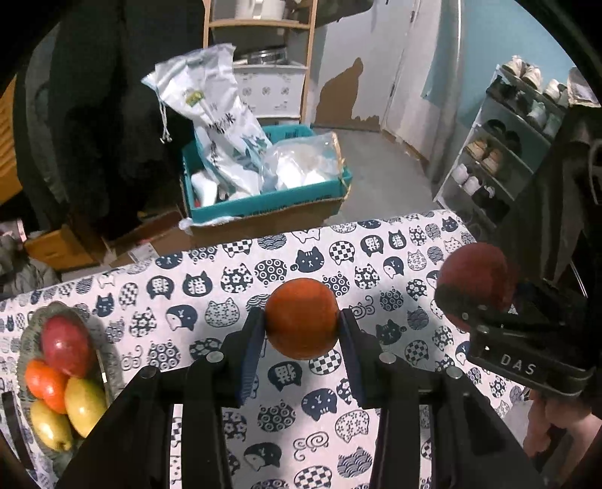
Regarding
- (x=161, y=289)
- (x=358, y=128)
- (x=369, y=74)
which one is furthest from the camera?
(x=358, y=128)

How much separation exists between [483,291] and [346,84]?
163.2 centimetres

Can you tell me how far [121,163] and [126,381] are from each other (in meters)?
0.47

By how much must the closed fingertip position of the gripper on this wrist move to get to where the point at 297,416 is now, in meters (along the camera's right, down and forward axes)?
(-0.002, 0.141, 0.072)

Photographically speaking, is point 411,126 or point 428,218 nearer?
point 428,218

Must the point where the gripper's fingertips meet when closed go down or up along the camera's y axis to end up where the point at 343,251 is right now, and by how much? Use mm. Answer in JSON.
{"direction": "up", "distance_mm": 37}

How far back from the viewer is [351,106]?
139.2 centimetres

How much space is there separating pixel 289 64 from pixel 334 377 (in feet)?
2.64

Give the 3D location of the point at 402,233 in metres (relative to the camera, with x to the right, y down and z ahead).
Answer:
(0.172, -0.034, 0.359)

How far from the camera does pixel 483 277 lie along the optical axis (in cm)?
12.0

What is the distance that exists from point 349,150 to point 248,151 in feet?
3.58

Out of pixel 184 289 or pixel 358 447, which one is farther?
pixel 184 289

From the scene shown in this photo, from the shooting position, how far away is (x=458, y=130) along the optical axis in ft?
3.23

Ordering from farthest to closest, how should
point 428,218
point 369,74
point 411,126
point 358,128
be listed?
point 358,128
point 411,126
point 369,74
point 428,218

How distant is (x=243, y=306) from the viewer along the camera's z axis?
26.8cm

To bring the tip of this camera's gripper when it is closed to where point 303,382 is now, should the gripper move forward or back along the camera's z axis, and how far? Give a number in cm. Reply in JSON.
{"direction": "forward", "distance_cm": 9.9}

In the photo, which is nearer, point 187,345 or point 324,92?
point 187,345

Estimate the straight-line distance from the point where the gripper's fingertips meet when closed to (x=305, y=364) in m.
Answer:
0.15

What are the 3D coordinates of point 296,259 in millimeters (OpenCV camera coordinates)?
(-4, 8, 309)

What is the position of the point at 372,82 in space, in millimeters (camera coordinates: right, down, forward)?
(519, -1216, 1249)

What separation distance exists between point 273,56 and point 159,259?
67.7 centimetres

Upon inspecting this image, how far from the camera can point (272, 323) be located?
0.11 meters

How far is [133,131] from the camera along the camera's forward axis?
1.178 ft

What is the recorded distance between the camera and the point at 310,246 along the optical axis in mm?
317

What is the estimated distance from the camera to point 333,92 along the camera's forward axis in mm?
1275

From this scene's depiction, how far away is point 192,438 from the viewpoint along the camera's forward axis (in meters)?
0.04

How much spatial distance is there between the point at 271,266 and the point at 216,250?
0.249 ft
